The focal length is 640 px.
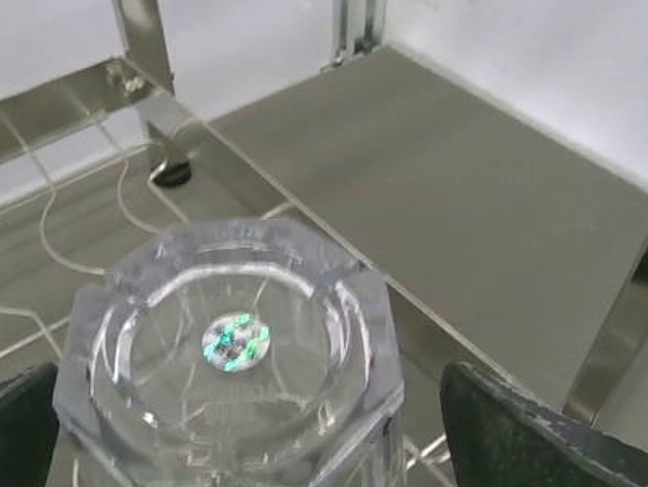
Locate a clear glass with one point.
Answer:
[235, 448]

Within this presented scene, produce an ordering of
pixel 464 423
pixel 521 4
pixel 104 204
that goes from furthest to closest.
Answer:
pixel 521 4, pixel 104 204, pixel 464 423

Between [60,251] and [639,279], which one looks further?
[60,251]

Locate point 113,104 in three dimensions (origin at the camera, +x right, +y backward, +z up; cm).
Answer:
(-11.3, -33.6, 7.4)

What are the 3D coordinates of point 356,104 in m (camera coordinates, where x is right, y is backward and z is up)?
(0.021, -0.432, 0.092)

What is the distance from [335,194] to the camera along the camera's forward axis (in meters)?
0.366

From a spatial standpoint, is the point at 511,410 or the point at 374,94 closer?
the point at 511,410

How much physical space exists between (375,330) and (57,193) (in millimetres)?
298

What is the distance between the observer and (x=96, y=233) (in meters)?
0.341

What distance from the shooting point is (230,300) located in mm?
127

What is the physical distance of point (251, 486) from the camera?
3.97 inches

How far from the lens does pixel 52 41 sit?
0.392m

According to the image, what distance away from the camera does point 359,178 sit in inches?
14.84

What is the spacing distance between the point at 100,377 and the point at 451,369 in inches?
3.09

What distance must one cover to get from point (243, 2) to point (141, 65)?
17.4 cm

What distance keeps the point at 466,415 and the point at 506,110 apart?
35.6 centimetres

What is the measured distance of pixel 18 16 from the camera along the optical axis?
0.372 metres

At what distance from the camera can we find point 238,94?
502mm
